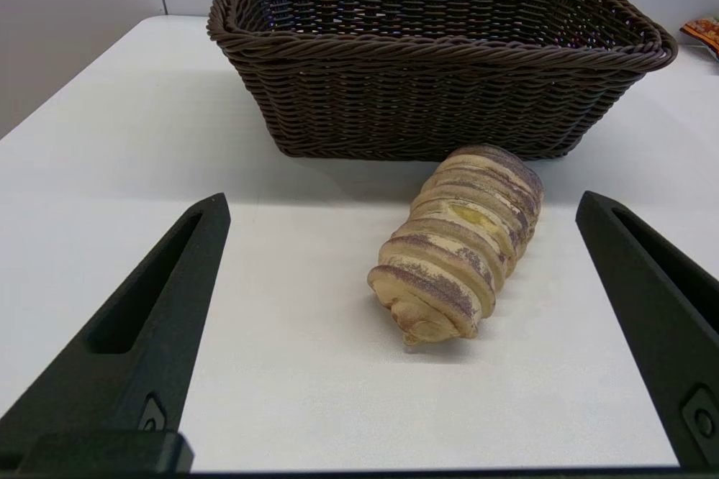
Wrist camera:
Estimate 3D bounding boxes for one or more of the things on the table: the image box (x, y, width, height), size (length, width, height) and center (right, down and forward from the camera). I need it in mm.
- beige bread roll: [368, 145, 175, 200], [132, 64, 45], [58, 1, 259] mm

